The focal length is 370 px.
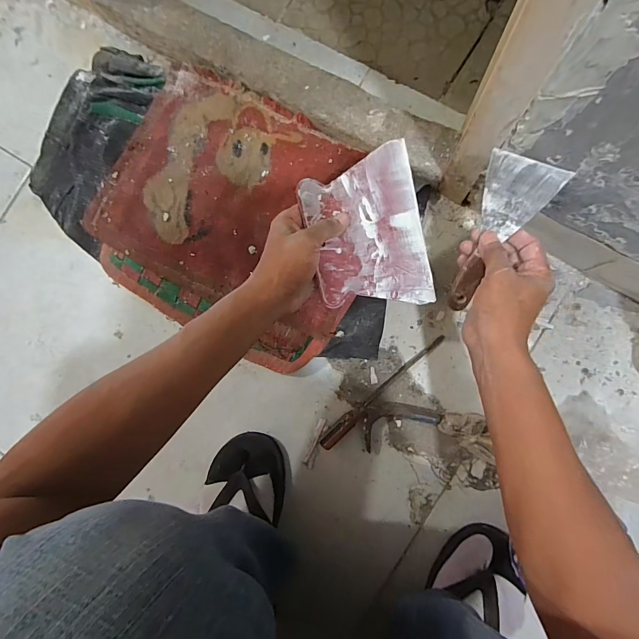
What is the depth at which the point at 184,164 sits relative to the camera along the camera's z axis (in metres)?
0.54

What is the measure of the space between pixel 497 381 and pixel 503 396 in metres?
0.01

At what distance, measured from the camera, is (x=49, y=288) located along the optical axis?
580mm

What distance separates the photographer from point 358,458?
509mm

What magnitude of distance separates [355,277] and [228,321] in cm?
14.4

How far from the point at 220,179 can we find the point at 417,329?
0.36 metres

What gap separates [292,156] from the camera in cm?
53.0

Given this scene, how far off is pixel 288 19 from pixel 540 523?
75.1 centimetres

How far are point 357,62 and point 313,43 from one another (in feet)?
0.26

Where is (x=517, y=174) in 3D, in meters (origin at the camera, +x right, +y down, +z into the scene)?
(0.192, -0.140, 0.356)

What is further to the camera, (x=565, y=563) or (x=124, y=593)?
(x=565, y=563)

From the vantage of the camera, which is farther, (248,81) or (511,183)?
(248,81)

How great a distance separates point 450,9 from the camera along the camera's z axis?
56.3 centimetres

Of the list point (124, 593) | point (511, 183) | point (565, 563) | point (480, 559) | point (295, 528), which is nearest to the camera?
point (124, 593)

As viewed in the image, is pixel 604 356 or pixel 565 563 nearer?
pixel 565 563

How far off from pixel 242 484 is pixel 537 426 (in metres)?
0.36

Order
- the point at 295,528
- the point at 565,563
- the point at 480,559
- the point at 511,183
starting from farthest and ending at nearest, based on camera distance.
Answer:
the point at 295,528 → the point at 480,559 → the point at 511,183 → the point at 565,563

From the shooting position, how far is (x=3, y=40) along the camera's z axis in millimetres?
625

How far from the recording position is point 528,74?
10.93 inches

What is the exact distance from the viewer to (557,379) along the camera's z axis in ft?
1.61

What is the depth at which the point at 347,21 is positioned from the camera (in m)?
0.58

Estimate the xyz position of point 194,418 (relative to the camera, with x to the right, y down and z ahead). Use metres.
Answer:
(-0.182, 0.144, 0.535)

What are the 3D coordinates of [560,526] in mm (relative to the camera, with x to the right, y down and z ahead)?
(191, 164, 291)
